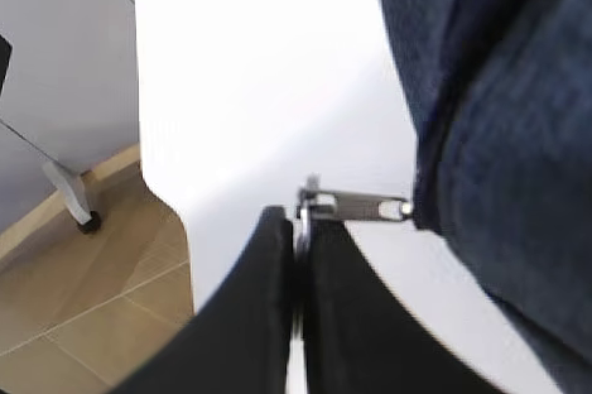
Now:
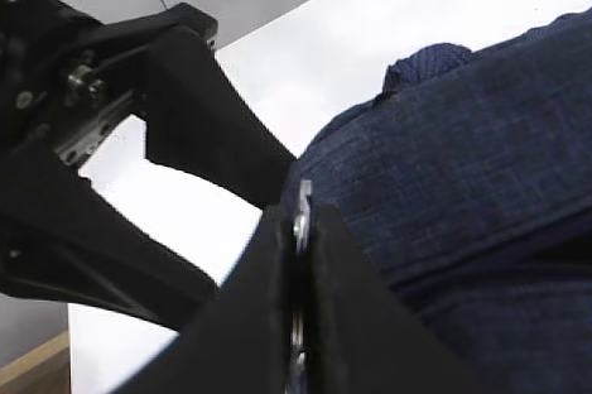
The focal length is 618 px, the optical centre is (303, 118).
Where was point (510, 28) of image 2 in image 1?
out of view
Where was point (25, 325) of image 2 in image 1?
[124, 122]
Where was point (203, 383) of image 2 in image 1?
on the gripper
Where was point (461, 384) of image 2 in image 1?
on the gripper
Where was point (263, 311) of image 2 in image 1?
on the gripper
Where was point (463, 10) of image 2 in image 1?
out of view
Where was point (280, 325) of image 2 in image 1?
on the gripper
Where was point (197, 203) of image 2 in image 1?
out of view
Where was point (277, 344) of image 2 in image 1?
on the gripper
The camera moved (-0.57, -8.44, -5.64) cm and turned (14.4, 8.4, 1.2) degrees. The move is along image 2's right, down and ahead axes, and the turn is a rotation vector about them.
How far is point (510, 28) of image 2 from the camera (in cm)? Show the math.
Match in image 1: out of view, so can't triangulate
Depth by eye ≈ 54.5 cm
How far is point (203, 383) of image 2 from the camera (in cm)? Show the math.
Match in image 1: it moves with the camera, so can't triangulate
Depth by eye ≈ 6.5 cm
